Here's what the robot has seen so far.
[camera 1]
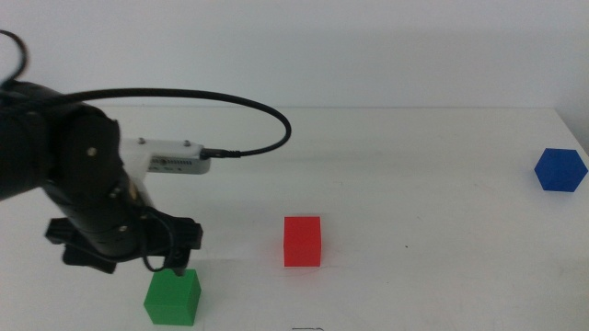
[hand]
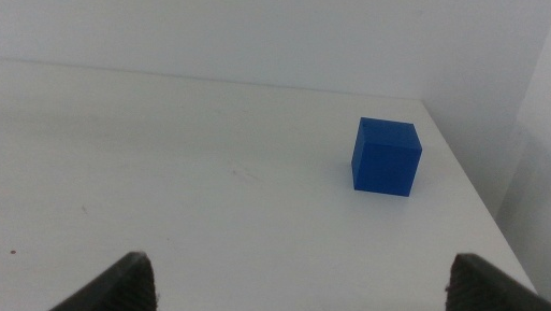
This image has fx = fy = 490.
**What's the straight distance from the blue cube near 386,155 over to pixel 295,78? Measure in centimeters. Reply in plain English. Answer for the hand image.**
The distance separating the blue cube near 386,155 and pixel 295,78 is roughly 26 centimeters.

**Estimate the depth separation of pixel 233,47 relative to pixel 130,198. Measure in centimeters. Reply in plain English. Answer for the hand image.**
The depth gap between pixel 130,198 and the farther pixel 233,47 is 23 centimeters.

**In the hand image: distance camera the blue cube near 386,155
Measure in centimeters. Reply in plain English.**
From the lens, the blue cube near 386,155 is about 43 centimeters away.

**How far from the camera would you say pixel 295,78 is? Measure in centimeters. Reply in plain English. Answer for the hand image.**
The range from the camera to pixel 295,78 is 66 centimeters.

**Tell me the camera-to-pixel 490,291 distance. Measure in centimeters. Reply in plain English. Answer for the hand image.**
Pixel 490,291 has a depth from the camera of 10 centimeters.

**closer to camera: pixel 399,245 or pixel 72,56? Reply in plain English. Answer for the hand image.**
Between pixel 399,245 and pixel 72,56, the lens is nearest to pixel 399,245.

